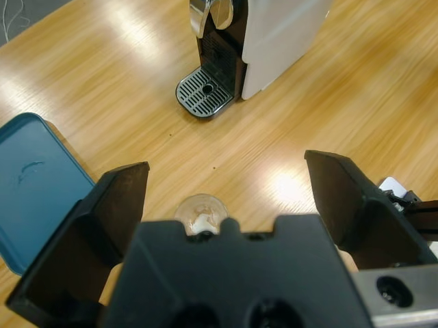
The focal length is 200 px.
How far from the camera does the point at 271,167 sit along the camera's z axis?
35.4cm

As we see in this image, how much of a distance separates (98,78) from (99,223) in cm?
40.4

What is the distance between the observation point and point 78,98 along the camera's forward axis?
1.193 ft

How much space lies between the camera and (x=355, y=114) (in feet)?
1.258

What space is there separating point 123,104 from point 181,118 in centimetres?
10.6

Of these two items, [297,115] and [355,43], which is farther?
[355,43]

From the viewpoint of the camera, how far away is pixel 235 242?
0.170 ft

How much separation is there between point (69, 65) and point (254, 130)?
366 millimetres

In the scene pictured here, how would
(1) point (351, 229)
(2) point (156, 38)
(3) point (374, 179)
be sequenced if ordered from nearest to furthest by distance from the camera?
(1) point (351, 229) < (3) point (374, 179) < (2) point (156, 38)

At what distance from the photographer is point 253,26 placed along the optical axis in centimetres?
22.1

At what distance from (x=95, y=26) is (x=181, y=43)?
17.6 cm

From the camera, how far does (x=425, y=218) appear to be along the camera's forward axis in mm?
269

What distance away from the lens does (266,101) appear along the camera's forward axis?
1.251 ft

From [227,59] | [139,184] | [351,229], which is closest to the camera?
[351,229]

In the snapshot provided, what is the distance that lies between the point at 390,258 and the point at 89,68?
494 millimetres

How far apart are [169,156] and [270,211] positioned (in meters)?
0.196

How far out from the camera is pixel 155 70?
0.383m

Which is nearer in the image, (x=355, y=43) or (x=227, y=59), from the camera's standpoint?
(x=227, y=59)

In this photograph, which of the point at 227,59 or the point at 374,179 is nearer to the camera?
the point at 227,59

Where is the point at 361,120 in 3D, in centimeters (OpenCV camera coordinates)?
(25.9, -10.8, 38.1)

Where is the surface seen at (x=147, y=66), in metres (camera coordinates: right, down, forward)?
(-0.144, -0.210, 0.384)

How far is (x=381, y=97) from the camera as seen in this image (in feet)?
1.294

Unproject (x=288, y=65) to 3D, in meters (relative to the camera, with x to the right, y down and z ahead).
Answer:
(0.121, -0.211, 0.385)
